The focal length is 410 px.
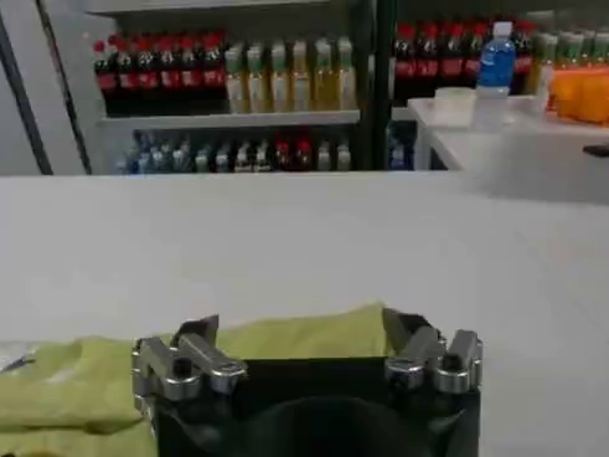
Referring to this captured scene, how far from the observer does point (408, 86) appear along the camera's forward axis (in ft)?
4.376

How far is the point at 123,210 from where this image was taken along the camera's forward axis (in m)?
0.587

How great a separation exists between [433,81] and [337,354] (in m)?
1.216

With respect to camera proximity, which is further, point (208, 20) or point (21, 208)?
point (208, 20)

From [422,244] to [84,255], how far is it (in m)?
0.400

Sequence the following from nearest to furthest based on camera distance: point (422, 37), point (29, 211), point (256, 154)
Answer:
point (29, 211)
point (422, 37)
point (256, 154)

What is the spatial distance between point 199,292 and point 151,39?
1.226 meters

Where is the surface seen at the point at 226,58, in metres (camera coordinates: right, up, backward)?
(-0.252, 0.543, -1.320)

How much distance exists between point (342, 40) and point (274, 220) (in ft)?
3.223

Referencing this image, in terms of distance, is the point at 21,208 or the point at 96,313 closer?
the point at 96,313

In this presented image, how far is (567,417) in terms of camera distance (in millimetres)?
275

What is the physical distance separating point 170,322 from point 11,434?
13.8 centimetres

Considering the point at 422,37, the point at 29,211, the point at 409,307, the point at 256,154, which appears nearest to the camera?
the point at 409,307

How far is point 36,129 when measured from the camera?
2.018m

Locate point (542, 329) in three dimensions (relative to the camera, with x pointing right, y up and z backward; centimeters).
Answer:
(20.2, -8.6, -35.1)

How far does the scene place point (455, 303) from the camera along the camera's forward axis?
384 mm

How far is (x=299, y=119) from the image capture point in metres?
1.352

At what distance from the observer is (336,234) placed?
0.507 m

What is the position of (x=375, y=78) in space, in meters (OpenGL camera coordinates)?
(0.206, 0.435, -1.211)

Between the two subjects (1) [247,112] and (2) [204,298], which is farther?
(1) [247,112]

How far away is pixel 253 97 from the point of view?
53.05 inches

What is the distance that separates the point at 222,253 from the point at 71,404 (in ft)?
0.728

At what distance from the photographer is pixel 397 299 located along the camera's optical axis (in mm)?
392
